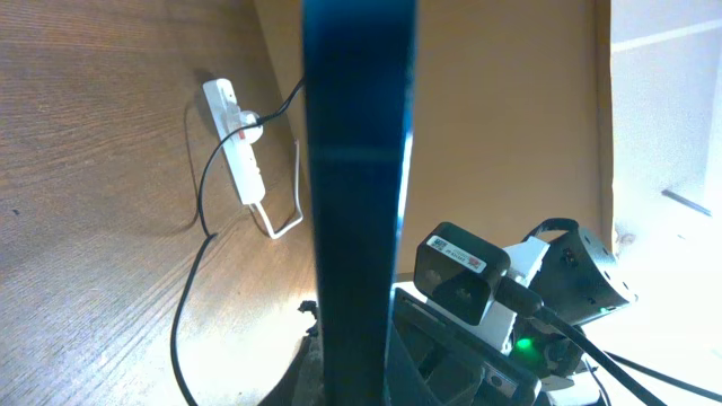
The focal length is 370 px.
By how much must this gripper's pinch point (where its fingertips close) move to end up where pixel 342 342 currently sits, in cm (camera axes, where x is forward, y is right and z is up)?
(-3.6, -0.2, 1.1)

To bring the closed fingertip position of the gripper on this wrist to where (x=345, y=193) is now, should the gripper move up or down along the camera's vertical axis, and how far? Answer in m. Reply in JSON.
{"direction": "up", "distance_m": 0.035}

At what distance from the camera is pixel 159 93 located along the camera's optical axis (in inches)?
18.05

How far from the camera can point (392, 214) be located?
47mm

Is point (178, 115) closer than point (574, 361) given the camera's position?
No

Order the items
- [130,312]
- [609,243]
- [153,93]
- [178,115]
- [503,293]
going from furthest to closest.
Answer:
[609,243], [178,115], [153,93], [130,312], [503,293]

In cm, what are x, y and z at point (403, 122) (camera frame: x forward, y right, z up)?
(4.1, 0.5, 0.9)

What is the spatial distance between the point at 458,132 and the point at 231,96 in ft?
1.894

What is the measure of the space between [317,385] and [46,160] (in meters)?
0.347

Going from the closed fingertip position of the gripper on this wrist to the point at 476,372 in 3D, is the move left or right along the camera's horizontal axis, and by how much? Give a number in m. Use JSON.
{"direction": "right", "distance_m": 0.061}

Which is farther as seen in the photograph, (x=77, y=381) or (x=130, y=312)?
(x=130, y=312)

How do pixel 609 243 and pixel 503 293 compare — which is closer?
pixel 503 293

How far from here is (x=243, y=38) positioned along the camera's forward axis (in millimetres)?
769

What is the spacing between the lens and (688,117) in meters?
2.463

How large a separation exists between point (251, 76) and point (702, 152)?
319.7 centimetres

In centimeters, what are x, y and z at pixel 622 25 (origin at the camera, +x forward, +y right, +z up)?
(199.9, 143.8, 98.4)

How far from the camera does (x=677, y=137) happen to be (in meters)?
2.530

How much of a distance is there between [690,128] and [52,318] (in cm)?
340.0

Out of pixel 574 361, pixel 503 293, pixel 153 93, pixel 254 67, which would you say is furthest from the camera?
pixel 254 67

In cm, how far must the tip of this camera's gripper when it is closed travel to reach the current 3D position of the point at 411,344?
12.0

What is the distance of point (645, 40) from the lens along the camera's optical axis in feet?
6.770

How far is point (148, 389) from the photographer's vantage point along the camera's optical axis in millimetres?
352

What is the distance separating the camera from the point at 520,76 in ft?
2.932

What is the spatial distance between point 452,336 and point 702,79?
3073mm

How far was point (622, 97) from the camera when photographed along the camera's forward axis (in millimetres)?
2421

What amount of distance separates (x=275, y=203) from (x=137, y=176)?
388mm

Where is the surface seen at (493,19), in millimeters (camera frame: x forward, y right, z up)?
(861, 313, 436)
